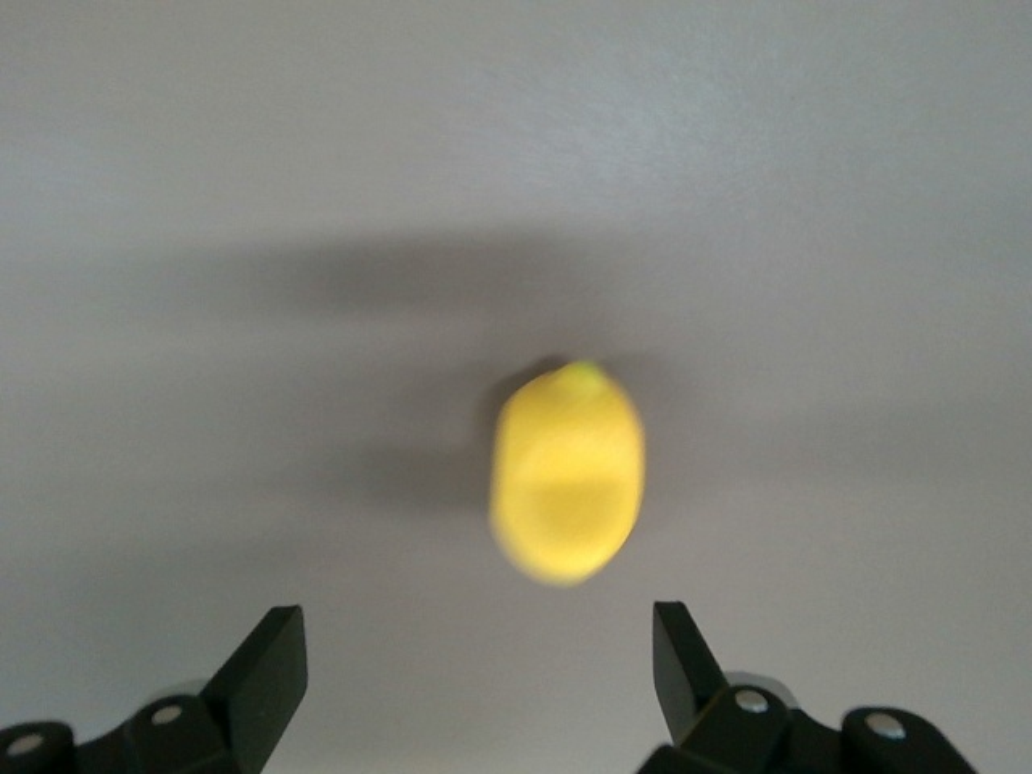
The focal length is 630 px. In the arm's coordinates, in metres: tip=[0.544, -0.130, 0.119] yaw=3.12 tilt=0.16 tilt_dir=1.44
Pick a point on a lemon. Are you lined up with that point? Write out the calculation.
Lemon: pixel (566, 473)
Going straight down, the gripper lands at: (493, 484)
Offset right in the picture ≈ 0.028 m
Offset up in the picture ≈ 0.009 m
Picture right, in the arm's axes = (cos(yaw), sin(yaw)) = (cos(3.12), sin(3.12)) = (-1.000, 0.022)
Picture up, in the arm's axes = (-sin(yaw), cos(yaw)) = (-0.022, -1.000)
Move = offset right · picture right + offset up · picture up = 0.028 · (-1.000, 0.022) + 0.009 · (-0.022, -1.000) = (-0.028, -0.008) m
New position = tip + move = (0.544, -0.130) + (-0.028, -0.008) = (0.516, -0.138) m
Length of the move = √((-0.028)² + (-0.008)²) = 0.029 m
Lined up (within 0.02 m)? 0.029 ≥ 0.02, so no
